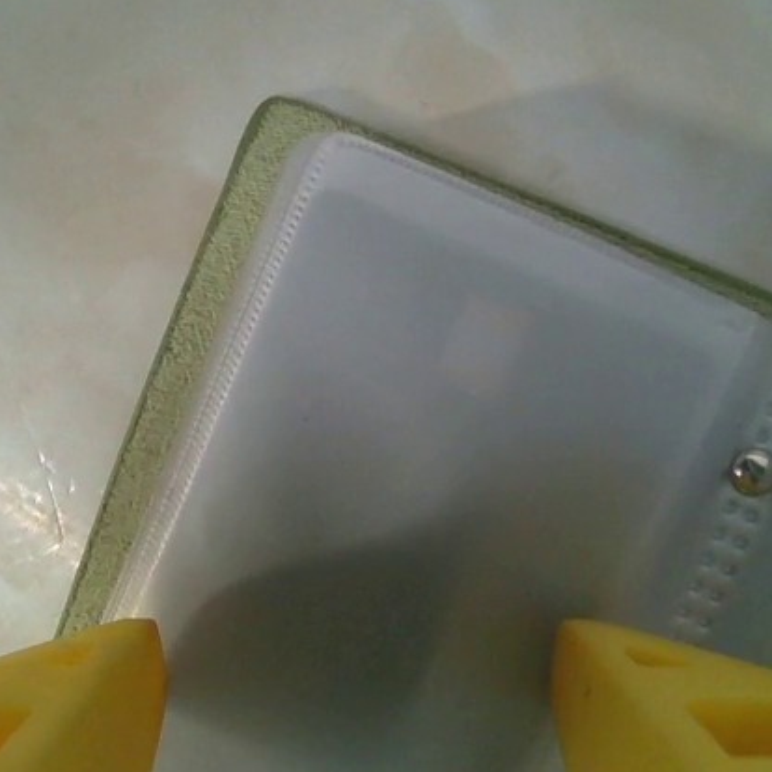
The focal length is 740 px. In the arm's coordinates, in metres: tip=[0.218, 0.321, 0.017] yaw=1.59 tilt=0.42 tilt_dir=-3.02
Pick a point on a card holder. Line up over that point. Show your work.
Card holder: at (468, 485)
Going straight down, the gripper lands at: (363, 636)
Error right in the picture ≈ 0.013 m
Error up in the picture ≈ 0.021 m
Picture right, in the arm's axes = (cos(yaw), sin(yaw)) = (cos(1.59), sin(1.59)) = (-0.019, 1.000)
Picture up, in the arm's axes = (-sin(yaw), cos(yaw)) = (-1.000, -0.019)
Move = error right × picture right + error up × picture up = 0.013 × (-0.019, 1.000) + 0.021 × (-1.000, -0.019) = (-0.021, 0.013) m
New position = tip + move = (0.218, 0.321) + (-0.021, 0.013) = (0.197, 0.334) m
Length of the move = √((-0.021)² + 0.013²) = 0.025 m
Lined up before moving (within 0.02 m)? 0.025 ≥ 0.02, so no
